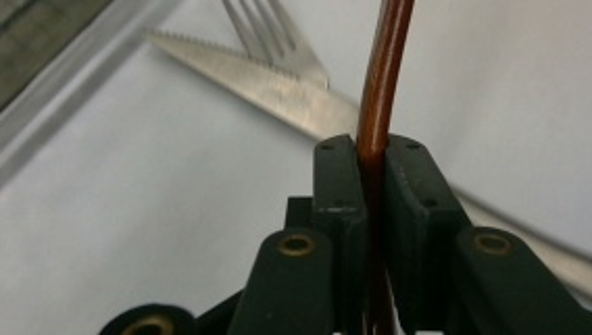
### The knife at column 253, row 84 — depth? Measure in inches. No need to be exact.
7 in.

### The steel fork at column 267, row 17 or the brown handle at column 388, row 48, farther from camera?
The steel fork.

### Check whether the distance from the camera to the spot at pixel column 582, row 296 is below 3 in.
No.

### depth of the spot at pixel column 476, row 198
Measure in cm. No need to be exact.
18 cm.

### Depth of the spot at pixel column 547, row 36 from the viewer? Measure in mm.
189 mm.

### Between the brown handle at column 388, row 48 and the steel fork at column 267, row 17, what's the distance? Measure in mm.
117 mm.

